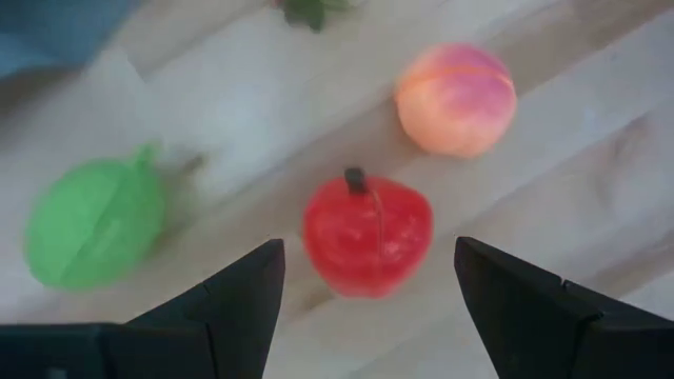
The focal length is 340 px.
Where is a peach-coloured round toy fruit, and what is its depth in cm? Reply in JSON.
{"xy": [457, 98], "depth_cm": 14.7}
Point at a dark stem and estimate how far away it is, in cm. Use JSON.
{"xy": [356, 181], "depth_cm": 14.5}
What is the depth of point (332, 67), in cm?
18.5
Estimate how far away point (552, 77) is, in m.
0.189
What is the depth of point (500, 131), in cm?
15.6
